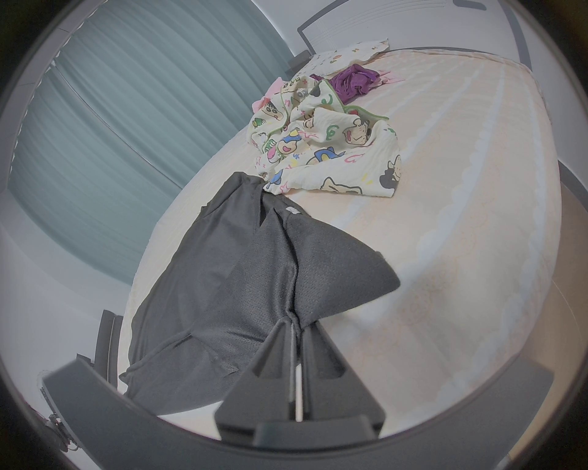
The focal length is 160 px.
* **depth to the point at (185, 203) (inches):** 25.3
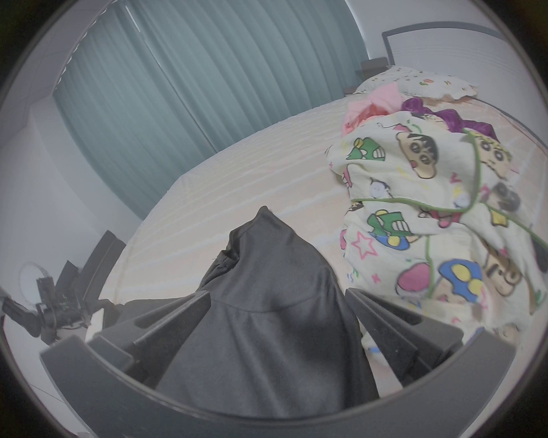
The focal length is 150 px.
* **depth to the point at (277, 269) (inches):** 6.5
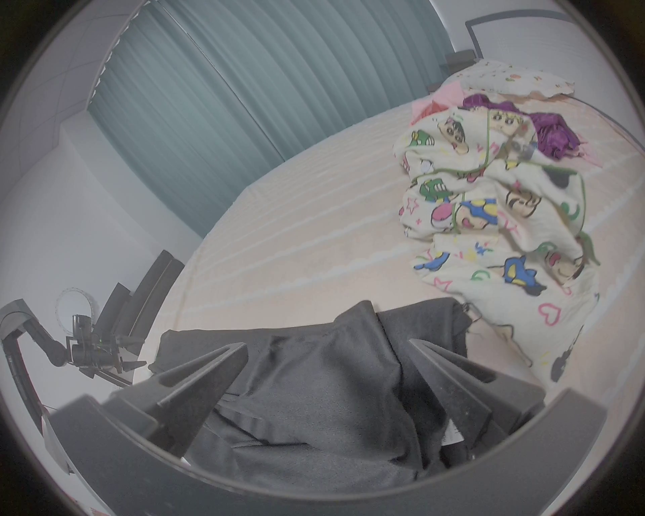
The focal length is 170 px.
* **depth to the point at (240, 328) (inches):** 9.7
